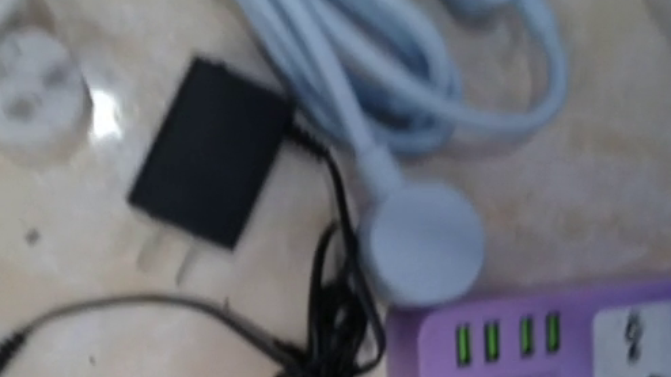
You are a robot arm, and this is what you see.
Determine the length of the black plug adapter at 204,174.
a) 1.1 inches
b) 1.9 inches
b)
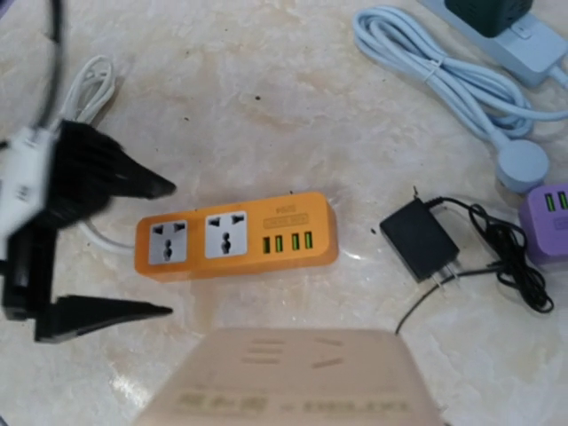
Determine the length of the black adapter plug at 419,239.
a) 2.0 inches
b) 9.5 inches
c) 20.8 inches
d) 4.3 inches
a)
